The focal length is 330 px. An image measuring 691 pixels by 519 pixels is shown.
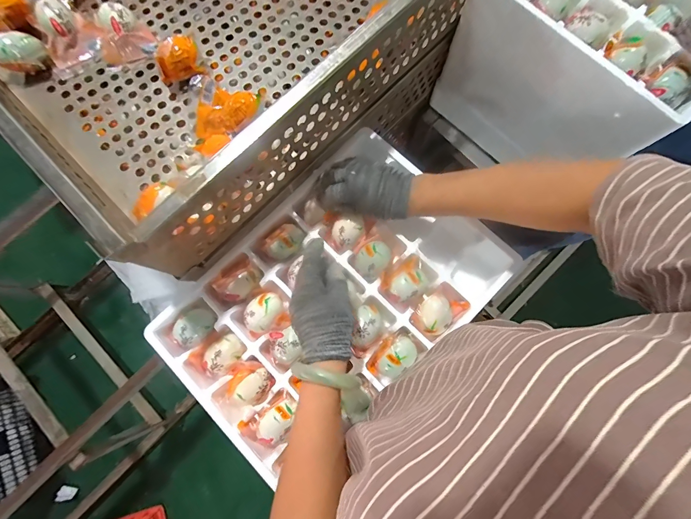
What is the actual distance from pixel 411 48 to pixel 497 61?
134 millimetres

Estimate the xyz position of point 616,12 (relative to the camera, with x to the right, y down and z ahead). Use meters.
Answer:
(0.325, -0.296, 0.394)

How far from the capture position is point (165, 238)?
325 millimetres

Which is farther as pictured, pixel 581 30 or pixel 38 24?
pixel 38 24

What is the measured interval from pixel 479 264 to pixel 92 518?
1.705 m

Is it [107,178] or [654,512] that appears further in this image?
[107,178]

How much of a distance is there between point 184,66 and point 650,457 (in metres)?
0.585

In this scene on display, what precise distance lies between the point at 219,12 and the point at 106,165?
0.968ft

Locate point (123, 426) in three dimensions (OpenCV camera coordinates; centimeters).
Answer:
(-91.6, 68.7, 135.5)

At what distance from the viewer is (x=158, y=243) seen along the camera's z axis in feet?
1.058

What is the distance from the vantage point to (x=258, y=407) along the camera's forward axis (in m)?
0.430

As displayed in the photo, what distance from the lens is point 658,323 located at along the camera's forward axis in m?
0.218

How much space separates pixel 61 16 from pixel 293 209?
1.369 ft

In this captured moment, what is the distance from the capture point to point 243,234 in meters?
0.450

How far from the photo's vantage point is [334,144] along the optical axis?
1.492 ft

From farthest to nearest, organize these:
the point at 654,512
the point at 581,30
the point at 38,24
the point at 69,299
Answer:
the point at 69,299 → the point at 38,24 → the point at 581,30 → the point at 654,512

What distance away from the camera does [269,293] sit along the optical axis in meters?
0.451

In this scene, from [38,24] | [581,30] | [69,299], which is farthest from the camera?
[69,299]

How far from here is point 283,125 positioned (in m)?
0.343

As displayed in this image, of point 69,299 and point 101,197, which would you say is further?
point 69,299

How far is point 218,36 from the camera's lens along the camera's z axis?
50.0 cm

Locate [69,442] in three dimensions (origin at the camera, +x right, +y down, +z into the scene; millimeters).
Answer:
(-689, 457, 820)

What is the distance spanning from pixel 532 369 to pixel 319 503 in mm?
219
